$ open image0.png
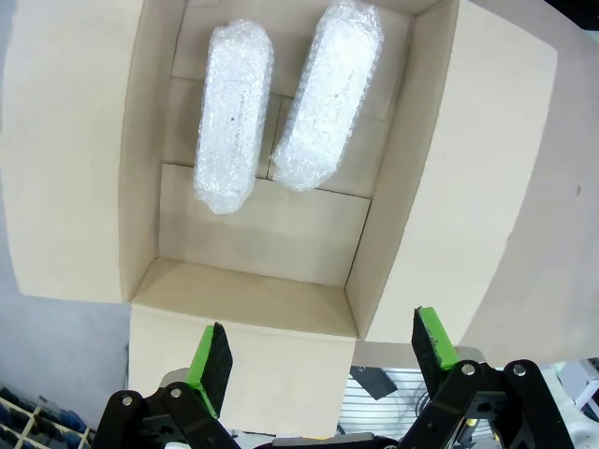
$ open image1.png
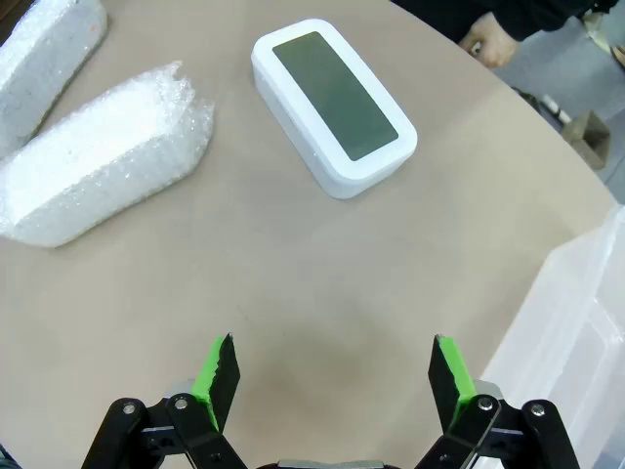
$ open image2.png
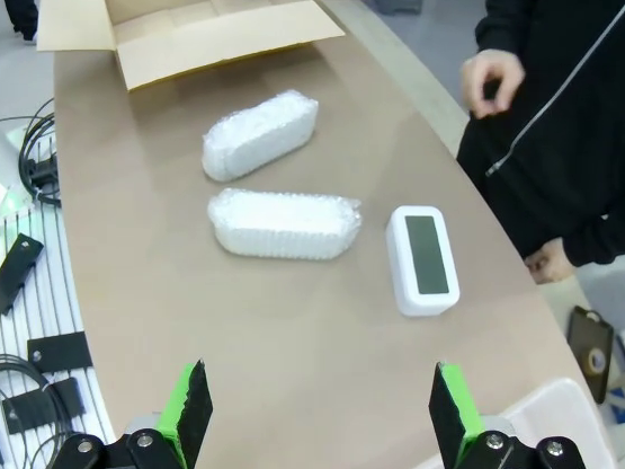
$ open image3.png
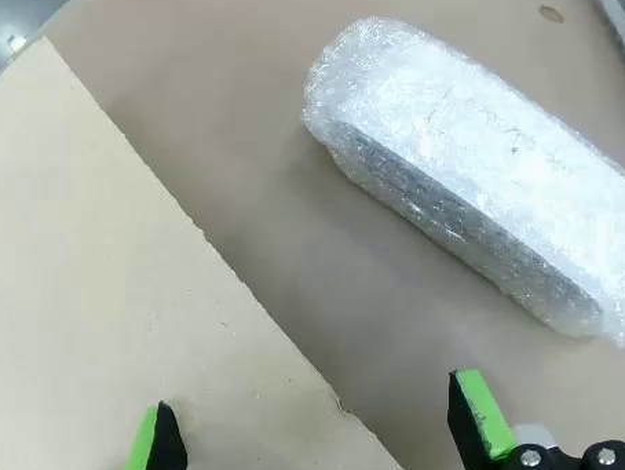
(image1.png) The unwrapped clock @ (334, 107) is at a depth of 227 mm.
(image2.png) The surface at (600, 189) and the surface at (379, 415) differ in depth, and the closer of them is the surface at (379, 415).
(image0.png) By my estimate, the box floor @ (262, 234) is 397 mm from the camera.
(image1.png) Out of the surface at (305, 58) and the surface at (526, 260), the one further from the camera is the surface at (526, 260).
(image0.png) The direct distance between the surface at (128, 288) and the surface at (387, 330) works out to 274 mm.
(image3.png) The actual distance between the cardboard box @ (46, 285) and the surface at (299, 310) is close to 130 mm.
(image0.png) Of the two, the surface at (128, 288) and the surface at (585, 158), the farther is the surface at (585, 158).
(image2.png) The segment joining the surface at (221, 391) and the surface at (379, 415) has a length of 184 mm.
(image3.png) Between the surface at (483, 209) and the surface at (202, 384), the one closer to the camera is the surface at (202, 384).
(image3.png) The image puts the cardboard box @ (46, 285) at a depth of 153 mm.
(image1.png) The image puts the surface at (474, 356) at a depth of 255 mm.
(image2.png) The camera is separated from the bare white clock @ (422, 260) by 486 mm.
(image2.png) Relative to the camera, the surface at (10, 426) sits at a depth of 463 mm.
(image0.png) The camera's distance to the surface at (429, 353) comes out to 113 mm.
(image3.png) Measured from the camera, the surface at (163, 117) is 275 mm away.
